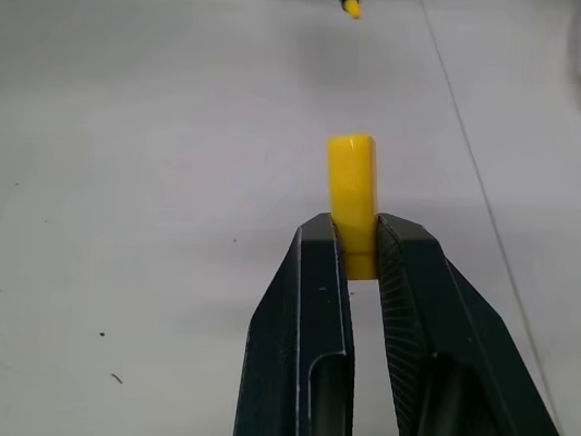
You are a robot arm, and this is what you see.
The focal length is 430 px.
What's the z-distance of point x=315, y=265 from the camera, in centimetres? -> 7.4
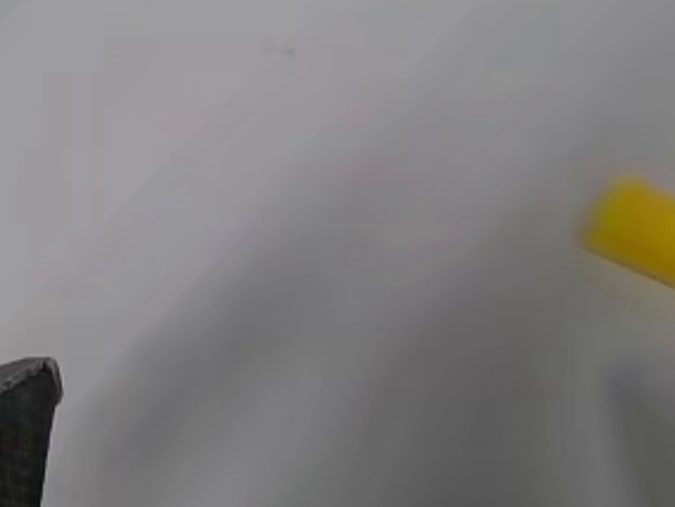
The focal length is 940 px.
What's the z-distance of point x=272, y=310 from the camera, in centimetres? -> 15.4
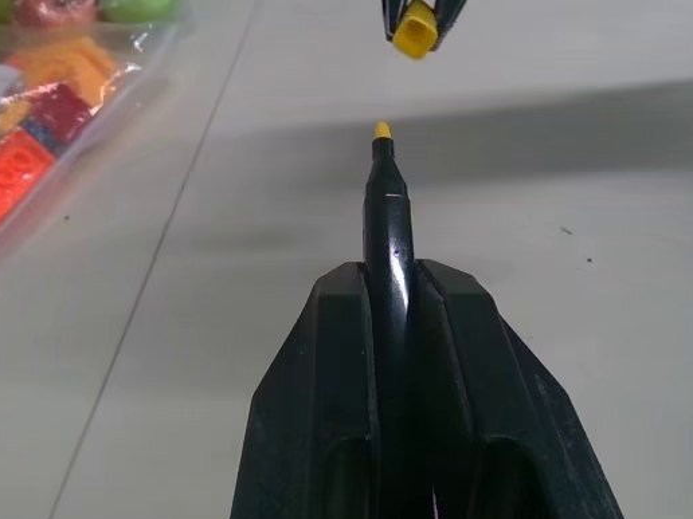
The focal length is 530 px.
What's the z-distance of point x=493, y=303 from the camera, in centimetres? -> 7.6
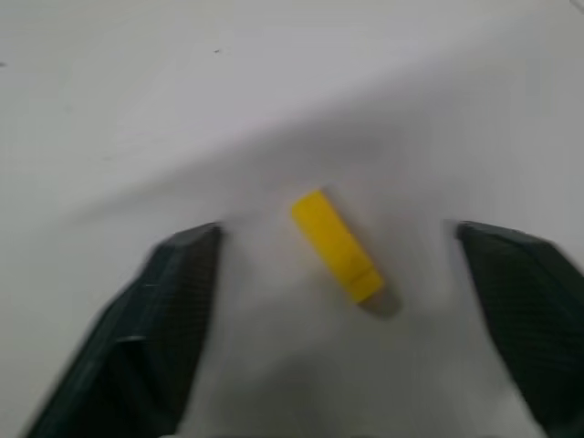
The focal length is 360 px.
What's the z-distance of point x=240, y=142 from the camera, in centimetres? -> 11.3
